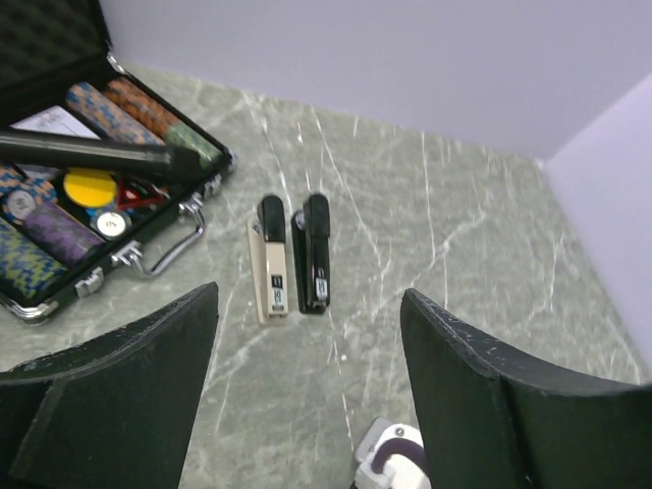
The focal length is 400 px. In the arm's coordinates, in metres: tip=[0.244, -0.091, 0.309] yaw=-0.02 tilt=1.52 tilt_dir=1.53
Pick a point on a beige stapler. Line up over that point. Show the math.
Beige stapler: at (270, 270)
Where the gripper would land: (189, 437)
Error right in the image ≈ 0.048 m
Error up in the image ≈ 0.169 m
Image right, in the arm's axes = (cos(yaw), sin(yaw)) = (cos(-0.02), sin(-0.02)) = (1.000, -0.020)
Image up, in the arm's axes = (-sin(yaw), cos(yaw)) = (0.020, 1.000)
Move = error right × image right + error up × image up = 0.048 × (1.000, -0.020) + 0.169 × (0.020, 1.000) = (0.051, 0.168) m
New position = tip + move = (0.244, -0.091) + (0.051, 0.168) = (0.295, 0.077) m
Distance to move = √(0.051² + 0.168²) = 0.176 m
Lined up already (within 0.02 m)? 0.176 ≥ 0.02, so no
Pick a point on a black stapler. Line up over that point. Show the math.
Black stapler: at (314, 255)
Where the gripper would land: (189, 437)
Error right in the image ≈ 0.098 m
Error up in the image ≈ 0.203 m
Image right, in the arm's axes = (cos(yaw), sin(yaw)) = (cos(-0.02), sin(-0.02)) = (1.000, -0.020)
Image up, in the arm's axes = (-sin(yaw), cos(yaw)) = (0.020, 1.000)
Move = error right × image right + error up × image up = 0.098 × (1.000, -0.020) + 0.203 × (0.020, 1.000) = (0.102, 0.201) m
New position = tip + move = (0.244, -0.091) + (0.102, 0.201) = (0.346, 0.110) m
Distance to move = √(0.102² + 0.201²) = 0.225 m
Lined up already (within 0.02 m)? 0.225 ≥ 0.02, so no
